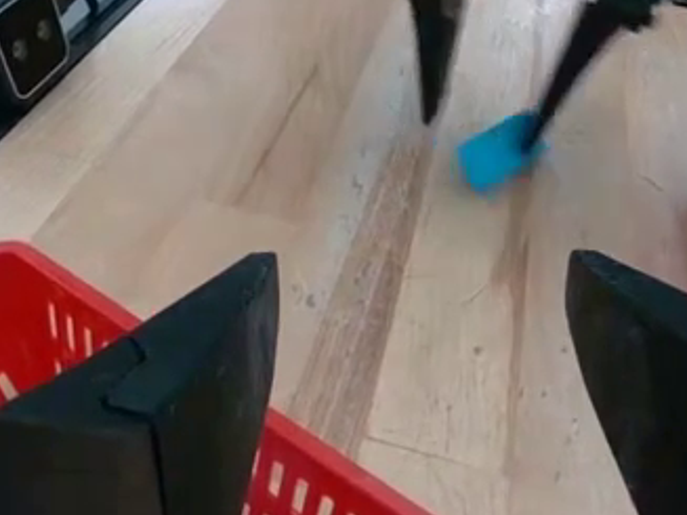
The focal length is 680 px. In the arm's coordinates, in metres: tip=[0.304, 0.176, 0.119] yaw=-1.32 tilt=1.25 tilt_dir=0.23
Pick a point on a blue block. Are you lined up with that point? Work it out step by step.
Blue block: at (490, 156)
Spot straight below the gripper: (385, 471)
Offset right in the image ~ 0.057 m
Offset up in the image ~ 0.167 m
Image right, in the arm's axes = (cos(yaw), sin(yaw)) = (cos(-1.32), sin(-1.32)) = (0.248, -0.969)
Image up, in the arm's axes = (-sin(yaw), cos(yaw)) = (0.969, 0.248)
Move = offset right * image right + offset up * image up = 0.057 * (0.248, -0.969) + 0.167 * (0.969, 0.248) = (0.176, -0.014) m
Target = tip + move = (0.304, 0.176) + (0.176, -0.014) = (0.480, 0.162) m
Length of the move = sqrt(0.176**2 + (-0.014)**2) = 0.177 m
Lined up (within 0.02 m)? 0.177 >= 0.02, so no
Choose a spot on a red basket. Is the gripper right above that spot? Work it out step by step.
Red basket: at (9, 322)
Spot straight below the gripper: (385, 471)
Offset right in the image ~ -0.102 m
Offset up in the image ~ 0.044 m
Image right, in the arm's axes = (cos(yaw), sin(yaw)) = (cos(-1.32), sin(-1.32)) = (0.248, -0.969)
Image up, in the arm's axes = (-sin(yaw), cos(yaw)) = (0.969, 0.248)
Move = offset right * image right + offset up * image up = -0.102 * (0.248, -0.969) + 0.044 * (0.969, 0.248) = (0.017, 0.110) m
Target = tip + move = (0.304, 0.176) + (0.017, 0.110) = (0.321, 0.286) m
Length of the move = sqrt(0.017**2 + 0.110**2) = 0.111 m
Lined up (within 0.02 m)? 0.111 >= 0.02, so no
